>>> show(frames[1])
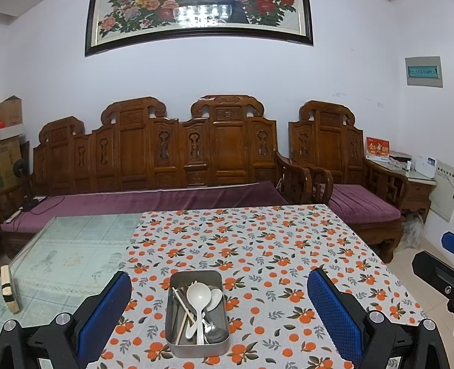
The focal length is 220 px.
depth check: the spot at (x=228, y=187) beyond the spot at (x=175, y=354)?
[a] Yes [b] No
a
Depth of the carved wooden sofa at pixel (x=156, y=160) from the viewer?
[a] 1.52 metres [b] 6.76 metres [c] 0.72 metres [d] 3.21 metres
a
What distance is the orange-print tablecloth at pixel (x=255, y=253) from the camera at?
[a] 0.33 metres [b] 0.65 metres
b
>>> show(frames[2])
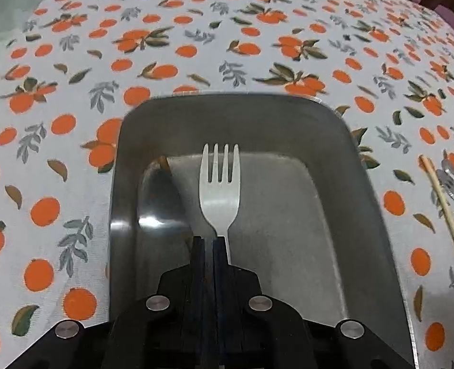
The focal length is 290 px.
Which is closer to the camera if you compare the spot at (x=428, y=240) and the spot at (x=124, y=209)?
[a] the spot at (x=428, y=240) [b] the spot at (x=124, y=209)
b
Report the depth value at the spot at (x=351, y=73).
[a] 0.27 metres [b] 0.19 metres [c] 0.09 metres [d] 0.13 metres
a
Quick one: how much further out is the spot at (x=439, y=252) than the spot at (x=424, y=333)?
0.03 metres
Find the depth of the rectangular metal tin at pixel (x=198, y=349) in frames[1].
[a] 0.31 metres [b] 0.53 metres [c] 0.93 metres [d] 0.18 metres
a
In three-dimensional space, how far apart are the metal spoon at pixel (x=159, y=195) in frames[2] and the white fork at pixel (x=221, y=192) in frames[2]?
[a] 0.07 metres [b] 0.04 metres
b
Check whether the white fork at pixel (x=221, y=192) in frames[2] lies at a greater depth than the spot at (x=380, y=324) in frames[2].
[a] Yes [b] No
a
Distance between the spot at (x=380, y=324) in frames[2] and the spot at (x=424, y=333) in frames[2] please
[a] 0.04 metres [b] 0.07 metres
b
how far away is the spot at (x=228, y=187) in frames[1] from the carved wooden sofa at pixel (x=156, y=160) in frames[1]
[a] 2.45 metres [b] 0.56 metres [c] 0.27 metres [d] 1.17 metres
b
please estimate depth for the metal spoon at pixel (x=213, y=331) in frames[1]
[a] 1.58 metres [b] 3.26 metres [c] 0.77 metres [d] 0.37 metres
d
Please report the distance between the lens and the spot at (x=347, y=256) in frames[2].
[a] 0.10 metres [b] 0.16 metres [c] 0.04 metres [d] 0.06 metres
b
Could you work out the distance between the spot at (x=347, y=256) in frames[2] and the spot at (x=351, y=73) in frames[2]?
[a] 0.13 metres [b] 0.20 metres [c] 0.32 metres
b
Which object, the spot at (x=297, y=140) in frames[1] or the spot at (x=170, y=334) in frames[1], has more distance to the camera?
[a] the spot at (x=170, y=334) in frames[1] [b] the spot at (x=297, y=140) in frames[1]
b
